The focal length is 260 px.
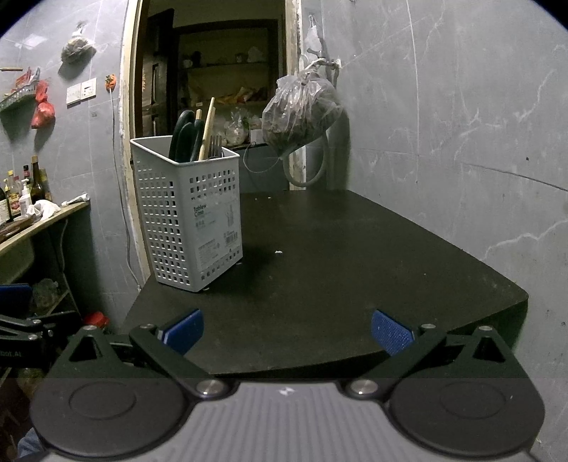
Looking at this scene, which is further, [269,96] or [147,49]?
[269,96]

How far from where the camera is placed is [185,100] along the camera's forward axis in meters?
1.917

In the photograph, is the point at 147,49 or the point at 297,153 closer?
the point at 297,153

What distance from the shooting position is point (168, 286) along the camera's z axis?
0.992 feet

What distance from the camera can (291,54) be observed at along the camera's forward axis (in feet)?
2.979

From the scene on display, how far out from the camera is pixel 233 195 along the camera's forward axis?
0.318 meters

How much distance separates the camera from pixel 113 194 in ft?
3.149

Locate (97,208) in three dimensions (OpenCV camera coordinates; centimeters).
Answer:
(-86.8, -18.0, 95.9)

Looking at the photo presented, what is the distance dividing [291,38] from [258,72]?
126.0 cm

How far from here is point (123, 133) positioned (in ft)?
2.900

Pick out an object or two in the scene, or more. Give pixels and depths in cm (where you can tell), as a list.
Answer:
- wooden stick (207, 128)
- utensil holder (188, 212): 25.6 cm
- plastic bag (301, 114): 69.6 cm

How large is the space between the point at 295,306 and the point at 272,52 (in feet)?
7.686

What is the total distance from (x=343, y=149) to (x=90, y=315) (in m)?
1.454

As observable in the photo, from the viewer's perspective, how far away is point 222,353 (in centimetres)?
20.2

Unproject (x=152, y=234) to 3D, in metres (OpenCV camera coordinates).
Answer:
(-0.158, -0.016, 0.279)

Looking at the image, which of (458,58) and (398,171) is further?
(398,171)

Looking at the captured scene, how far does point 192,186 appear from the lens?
25.3 centimetres

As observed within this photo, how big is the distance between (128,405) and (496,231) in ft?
1.442
